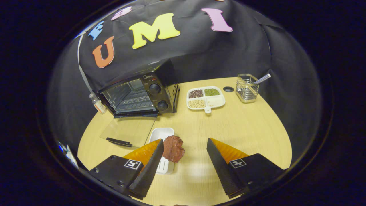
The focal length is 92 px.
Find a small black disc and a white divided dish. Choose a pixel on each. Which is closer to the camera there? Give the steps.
Small black disc: at (228, 89), depth: about 41.7 cm
White divided dish: at (218, 103), depth: about 33.7 cm
Comparison: 33.7 < 41.7
Answer: white divided dish
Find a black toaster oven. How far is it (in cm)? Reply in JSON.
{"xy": [140, 94], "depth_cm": 44.4}
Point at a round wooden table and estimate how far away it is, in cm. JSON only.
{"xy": [242, 128], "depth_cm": 23.9}
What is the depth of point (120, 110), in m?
0.367
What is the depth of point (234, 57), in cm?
50.8
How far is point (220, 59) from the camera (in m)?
0.533
